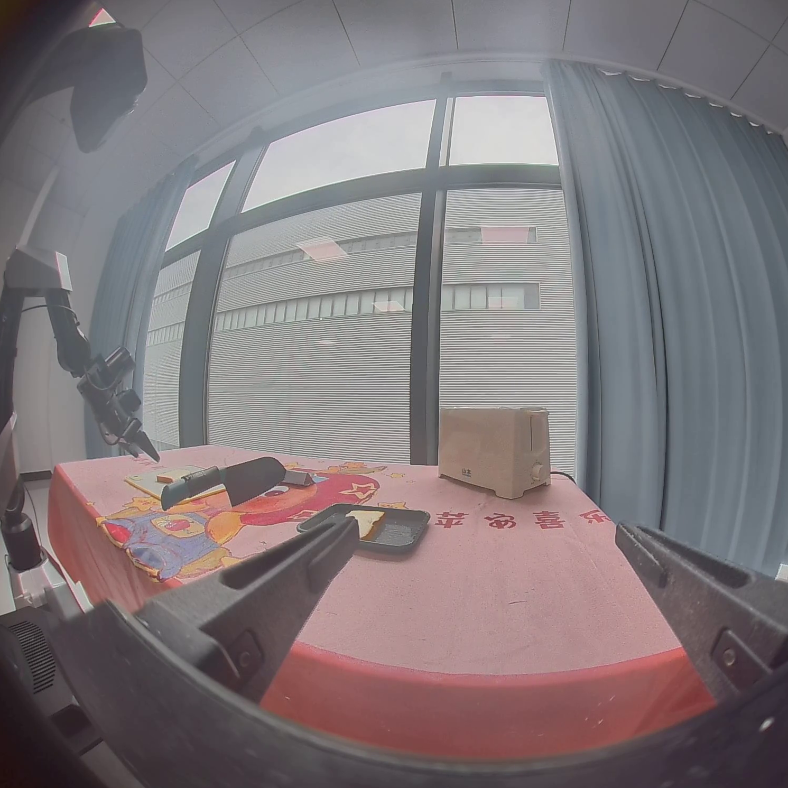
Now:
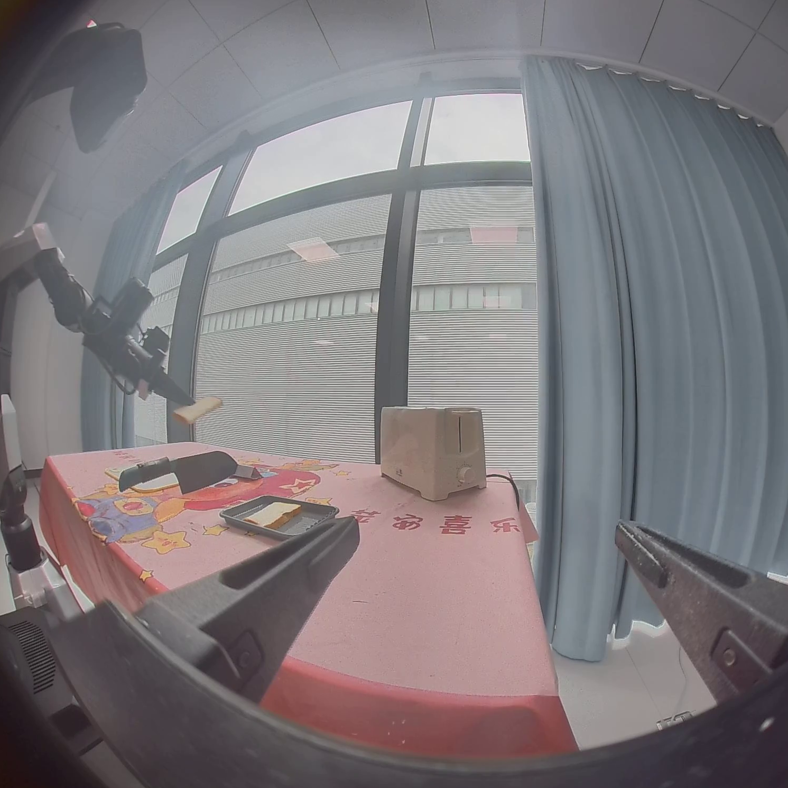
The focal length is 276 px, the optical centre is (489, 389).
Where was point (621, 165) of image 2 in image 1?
[646, 172]
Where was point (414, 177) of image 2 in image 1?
[441, 176]
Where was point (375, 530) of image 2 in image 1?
[475, 532]
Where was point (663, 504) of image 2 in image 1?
[691, 499]
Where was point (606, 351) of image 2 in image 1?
[644, 352]
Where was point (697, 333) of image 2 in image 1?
[720, 334]
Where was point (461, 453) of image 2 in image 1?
[533, 451]
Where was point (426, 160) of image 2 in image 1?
[451, 161]
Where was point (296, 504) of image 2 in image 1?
[377, 512]
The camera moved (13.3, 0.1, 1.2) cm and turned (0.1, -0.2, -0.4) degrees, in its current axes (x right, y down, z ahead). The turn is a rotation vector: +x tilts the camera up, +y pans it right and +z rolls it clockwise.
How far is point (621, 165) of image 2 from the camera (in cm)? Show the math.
Same point in image 1: (646, 172)
Lens distortion: too large to triangulate
Estimated depth ≈ 82.7 cm
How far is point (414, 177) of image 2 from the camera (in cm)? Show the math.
Same point in image 1: (441, 176)
Lens distortion: too large to triangulate
Estimated depth ≈ 105.6 cm
